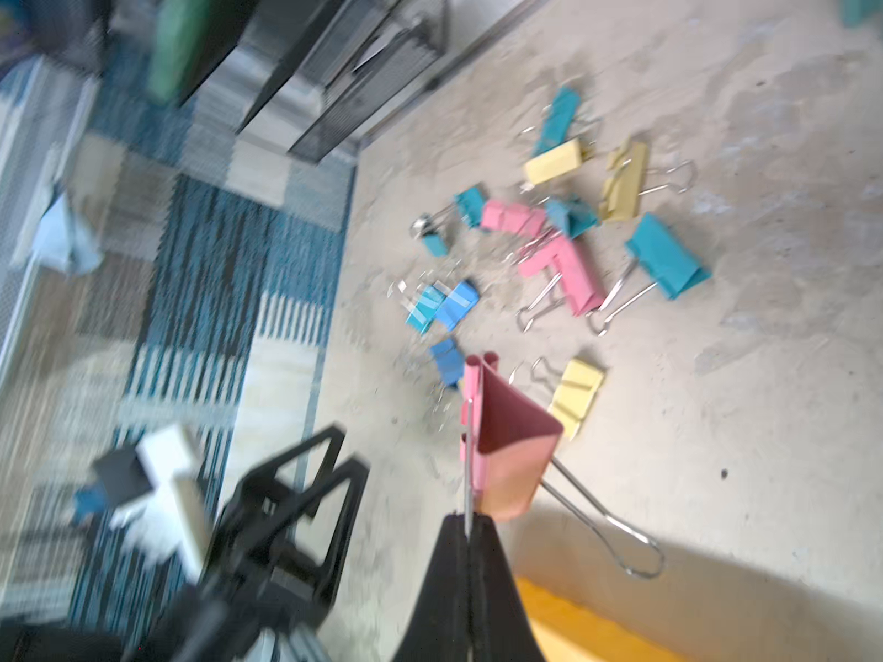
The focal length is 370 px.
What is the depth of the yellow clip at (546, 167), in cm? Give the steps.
Physical size ≈ 4.9 cm
Edges: (526, 177), (581, 150)
Size in pixels = √((581 - 526)² + (177 - 150)²) = 61 px
Depth = focal length × physical size / size in pixels = 370 × 4.9 / 61 = 29.7 cm
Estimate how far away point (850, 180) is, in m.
0.187
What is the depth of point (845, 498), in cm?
16.9
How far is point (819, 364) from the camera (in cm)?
18.3
